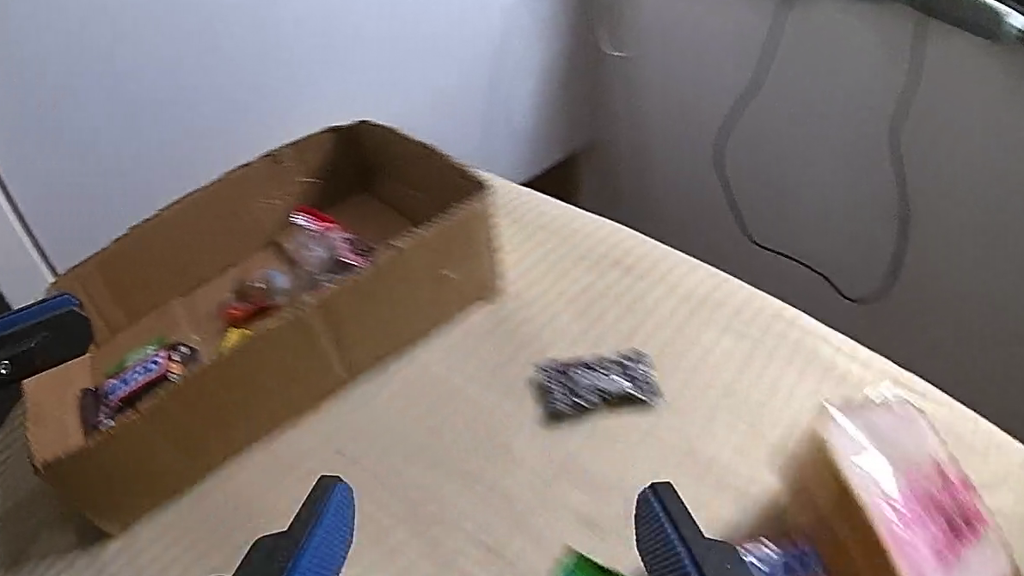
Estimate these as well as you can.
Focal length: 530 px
If this photo were cropped to just its left half, would most of the pink-topped box @ column 908, row 507 survive the crop?
no
If an object sitting exactly at the photo's centre swapped places with the open cardboard box @ column 280, row 370, which way would the open cardboard box @ column 280, row 370 move, left or right?
right
